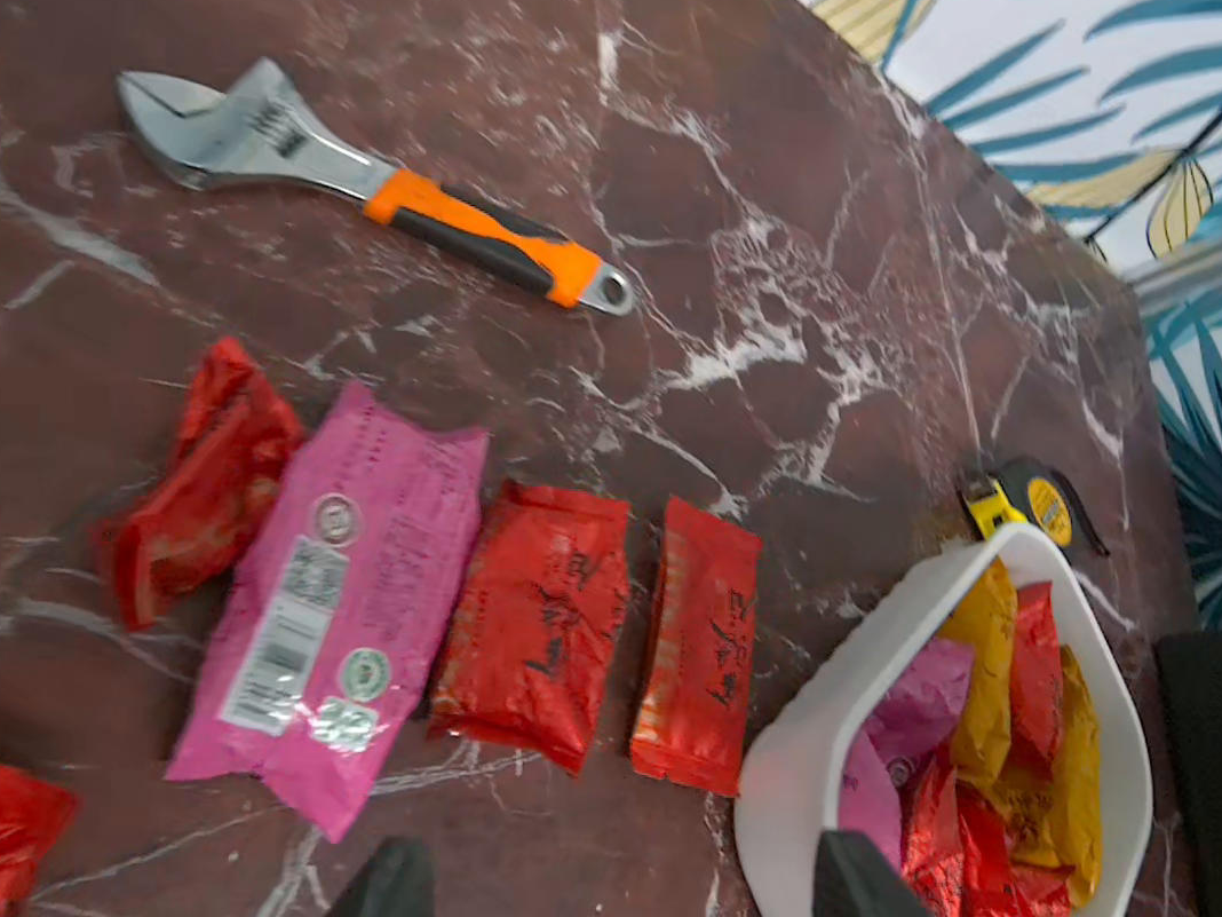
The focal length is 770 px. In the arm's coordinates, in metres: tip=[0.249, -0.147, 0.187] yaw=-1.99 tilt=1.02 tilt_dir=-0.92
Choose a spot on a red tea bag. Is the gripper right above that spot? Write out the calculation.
Red tea bag: at (544, 600)
Where the gripper would land: (252, 799)
Gap right in the picture ≈ 0.076 m
Gap up in the picture ≈ 0.057 m
Picture right, in the arm's axes = (cos(yaw), sin(yaw)) = (cos(-1.99), sin(-1.99)) = (-0.407, -0.913)
Picture up, in the arm's axes = (-sin(yaw), cos(yaw)) = (0.913, -0.407)
Move = gap right · picture right + gap up · picture up = 0.076 · (-0.407, -0.913) + 0.057 · (0.913, -0.407) = (0.021, -0.093) m
Goal = tip + move = (0.249, -0.147) + (0.021, -0.093) = (0.270, -0.240) m
Distance to move = √(0.021² + (-0.093)²) = 0.095 m
Lined up (within 0.02 m)? 0.095 ≥ 0.02, so no
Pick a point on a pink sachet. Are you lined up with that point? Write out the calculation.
Pink sachet: at (322, 648)
Where the gripper would land: (252, 799)
Gap right in the picture ≈ 0.005 m
Gap up in the picture ≈ 0.037 m
Picture right, in the arm's axes = (cos(yaw), sin(yaw)) = (cos(-1.99), sin(-1.99)) = (-0.407, -0.913)
Picture up, in the arm's axes = (-sin(yaw), cos(yaw)) = (0.913, -0.407)
Move = gap right · picture right + gap up · picture up = 0.005 · (-0.407, -0.913) + 0.037 · (0.913, -0.407) = (0.032, -0.020) m
Goal = tip + move = (0.249, -0.147) + (0.032, -0.020) = (0.281, -0.167) m
Distance to move = √(0.032² + (-0.020)²) = 0.038 m
Lined up (within 0.02 m)? 0.038 ≥ 0.02, so no
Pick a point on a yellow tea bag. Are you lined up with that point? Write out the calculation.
Yellow tea bag: at (978, 624)
Where the gripper would land: (252, 799)
Gap right in the picture ≈ 0.305 m
Gap up in the picture ≈ 0.063 m
Picture right, in the arm's axes = (cos(yaw), sin(yaw)) = (cos(-1.99), sin(-1.99)) = (-0.407, -0.913)
Picture up, in the arm's axes = (-sin(yaw), cos(yaw)) = (0.913, -0.407)
Move = gap right · picture right + gap up · picture up = 0.305 · (-0.407, -0.913) + 0.063 · (0.913, -0.407) = (-0.067, -0.304) m
Goal = tip + move = (0.249, -0.147) + (-0.067, -0.304) = (0.182, -0.451) m
Distance to move = √((-0.067)² + (-0.304)²) = 0.311 m
Lined up (within 0.02 m)? 0.311 ≥ 0.02, so no
